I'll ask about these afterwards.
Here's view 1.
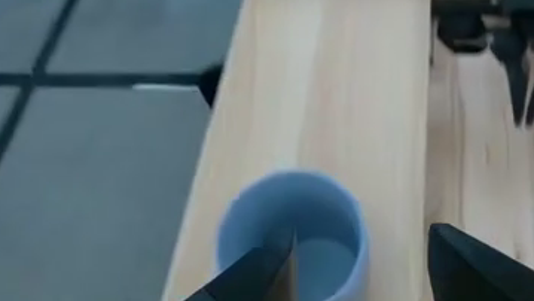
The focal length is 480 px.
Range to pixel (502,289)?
0.07 m

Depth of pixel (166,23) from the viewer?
2.08 m

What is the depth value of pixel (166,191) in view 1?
1.66 m

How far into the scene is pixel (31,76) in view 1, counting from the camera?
2.14 m

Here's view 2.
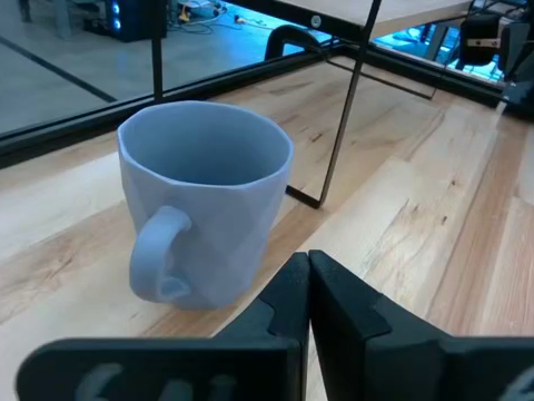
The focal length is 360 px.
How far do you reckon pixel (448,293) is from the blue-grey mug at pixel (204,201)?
0.20 m

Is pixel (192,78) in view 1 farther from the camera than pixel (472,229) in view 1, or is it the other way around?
pixel (192,78) in view 1

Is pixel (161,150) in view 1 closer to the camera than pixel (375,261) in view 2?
no

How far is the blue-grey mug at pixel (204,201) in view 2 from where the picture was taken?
0.15 m

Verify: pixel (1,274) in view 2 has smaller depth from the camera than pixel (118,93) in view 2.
yes

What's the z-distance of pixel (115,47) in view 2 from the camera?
3.06 m

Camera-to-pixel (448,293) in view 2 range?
0.26 m

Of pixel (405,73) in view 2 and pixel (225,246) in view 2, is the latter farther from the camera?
no

